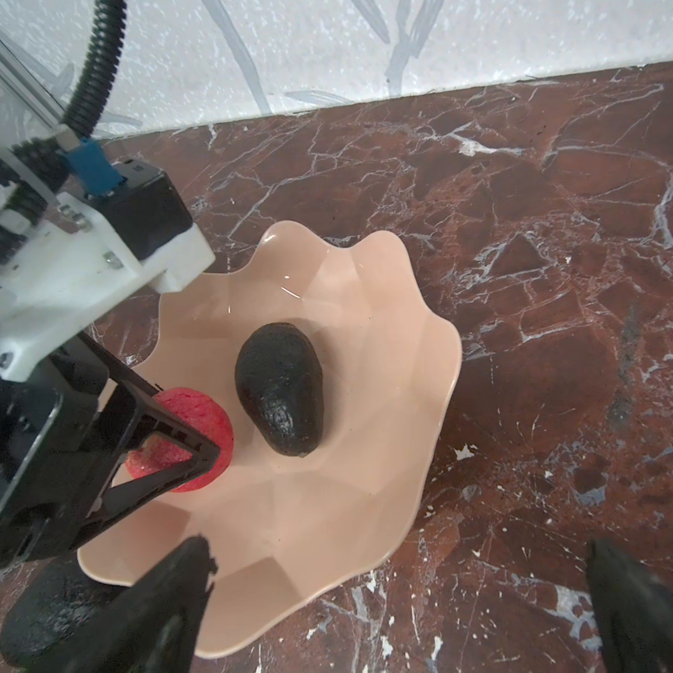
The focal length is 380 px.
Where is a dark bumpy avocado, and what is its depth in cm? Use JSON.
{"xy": [277, 370], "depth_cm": 24.9}
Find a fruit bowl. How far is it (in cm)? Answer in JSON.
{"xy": [303, 522], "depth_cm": 23.7}
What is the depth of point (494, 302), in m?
0.30
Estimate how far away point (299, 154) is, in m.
0.47
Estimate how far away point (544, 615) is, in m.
0.20
